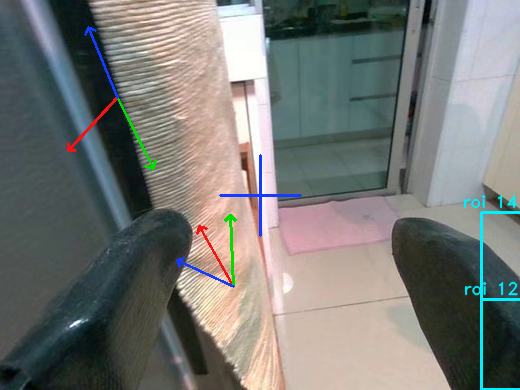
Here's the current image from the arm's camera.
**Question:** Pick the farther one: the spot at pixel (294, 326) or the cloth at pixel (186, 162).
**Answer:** The spot at pixel (294, 326).

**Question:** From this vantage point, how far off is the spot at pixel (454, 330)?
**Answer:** Approximately 7.1 centimetres.

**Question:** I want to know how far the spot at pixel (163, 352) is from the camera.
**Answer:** Approximately 17.8 centimetres.

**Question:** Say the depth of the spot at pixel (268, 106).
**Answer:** Approximately 110.0 centimetres.

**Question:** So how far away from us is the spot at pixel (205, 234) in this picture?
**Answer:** Approximately 13.9 centimetres.

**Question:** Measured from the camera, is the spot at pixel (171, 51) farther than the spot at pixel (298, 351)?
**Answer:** No.

